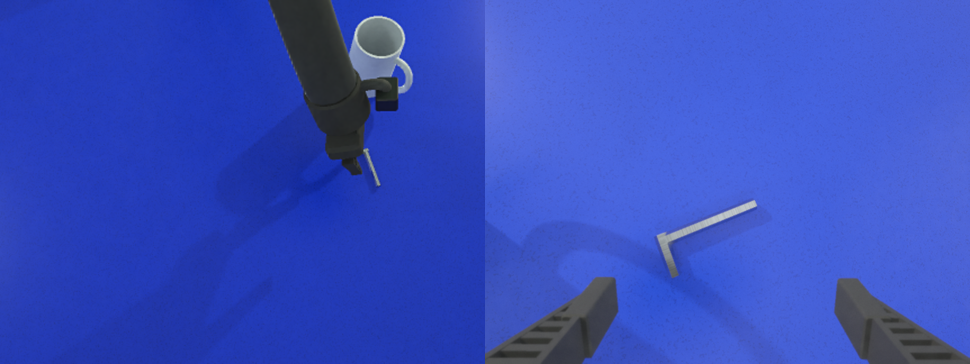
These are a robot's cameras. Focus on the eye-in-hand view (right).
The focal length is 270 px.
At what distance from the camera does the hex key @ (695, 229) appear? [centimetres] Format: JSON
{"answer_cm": 15.7}
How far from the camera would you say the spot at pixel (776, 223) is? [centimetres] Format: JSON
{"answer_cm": 17.4}
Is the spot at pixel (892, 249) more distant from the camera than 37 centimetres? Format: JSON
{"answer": false}
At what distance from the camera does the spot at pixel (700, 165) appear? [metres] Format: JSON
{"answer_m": 0.172}
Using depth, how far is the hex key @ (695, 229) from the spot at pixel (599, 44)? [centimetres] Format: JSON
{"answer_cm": 13.4}
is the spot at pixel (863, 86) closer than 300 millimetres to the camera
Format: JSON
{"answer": true}
